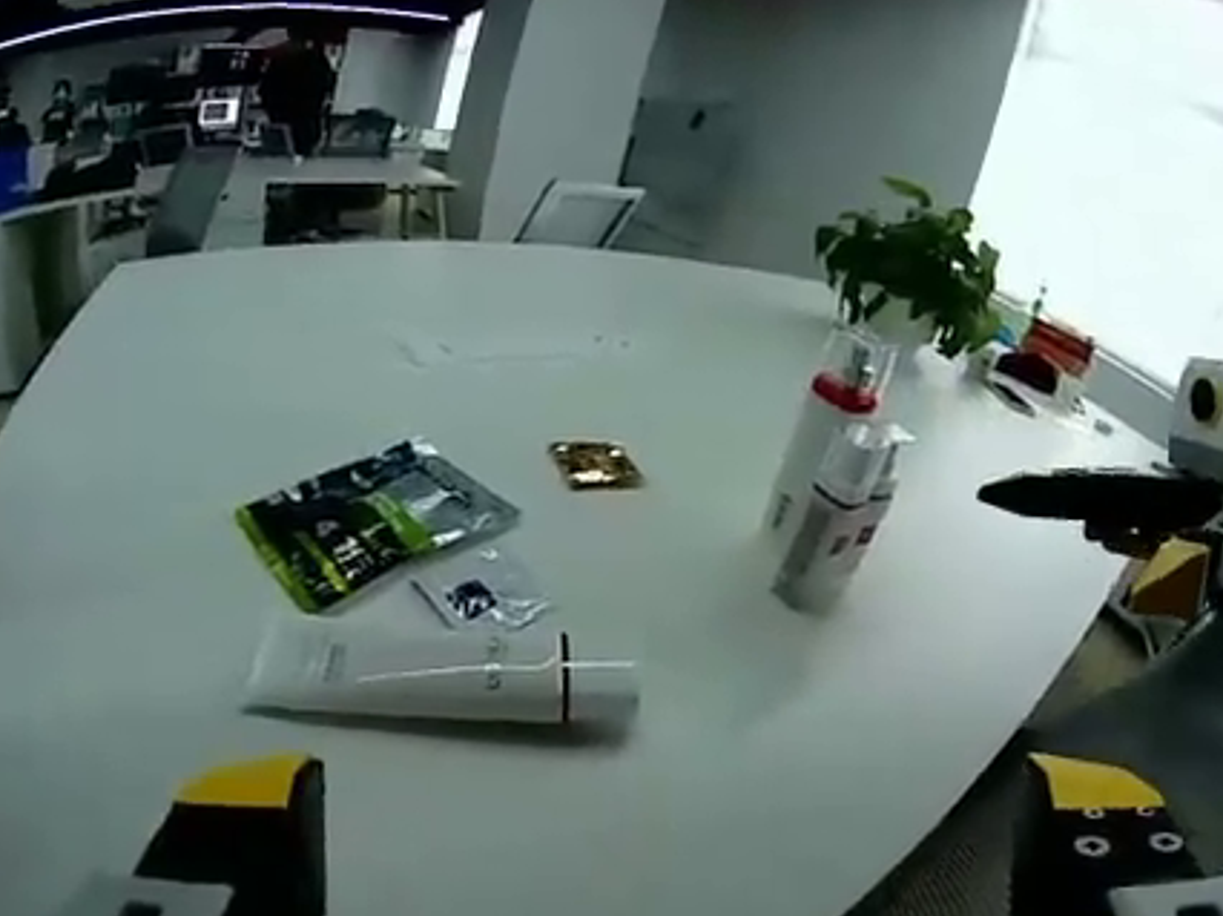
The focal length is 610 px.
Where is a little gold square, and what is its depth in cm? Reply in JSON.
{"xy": [595, 466], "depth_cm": 47.8}
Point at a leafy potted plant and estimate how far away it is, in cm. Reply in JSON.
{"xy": [911, 265], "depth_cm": 96.5}
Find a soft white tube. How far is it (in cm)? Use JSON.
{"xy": [446, 679], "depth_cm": 24.9}
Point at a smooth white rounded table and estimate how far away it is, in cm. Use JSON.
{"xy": [681, 380], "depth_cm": 69.3}
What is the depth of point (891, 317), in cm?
105.3
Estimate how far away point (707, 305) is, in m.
1.06
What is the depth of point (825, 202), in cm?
276.5
